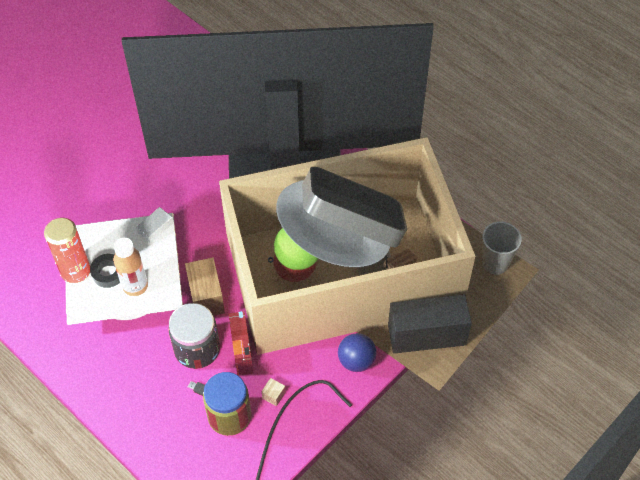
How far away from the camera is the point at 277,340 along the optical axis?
1.802 m

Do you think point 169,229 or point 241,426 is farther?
point 169,229

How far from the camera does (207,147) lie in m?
1.947

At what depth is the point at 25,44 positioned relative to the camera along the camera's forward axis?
223.2 centimetres

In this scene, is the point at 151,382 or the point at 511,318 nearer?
the point at 151,382

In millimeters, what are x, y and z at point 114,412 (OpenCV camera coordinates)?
(-347, 292, 1770)

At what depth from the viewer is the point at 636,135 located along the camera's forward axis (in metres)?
2.862

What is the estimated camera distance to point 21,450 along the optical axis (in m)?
2.373

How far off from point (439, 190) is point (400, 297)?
20.0 centimetres

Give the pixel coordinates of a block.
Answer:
[401,259]

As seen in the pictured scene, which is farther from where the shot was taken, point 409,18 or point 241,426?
point 409,18

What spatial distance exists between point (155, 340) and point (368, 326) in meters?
0.376

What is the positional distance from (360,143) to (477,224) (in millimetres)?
823

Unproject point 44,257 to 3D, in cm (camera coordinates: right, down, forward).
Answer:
(-51.0, 3.2, 193.9)

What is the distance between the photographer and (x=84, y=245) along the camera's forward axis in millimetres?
1865

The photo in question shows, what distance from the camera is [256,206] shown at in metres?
1.893

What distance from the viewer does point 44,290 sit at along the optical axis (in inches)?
74.83

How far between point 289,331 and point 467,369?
32.06 inches
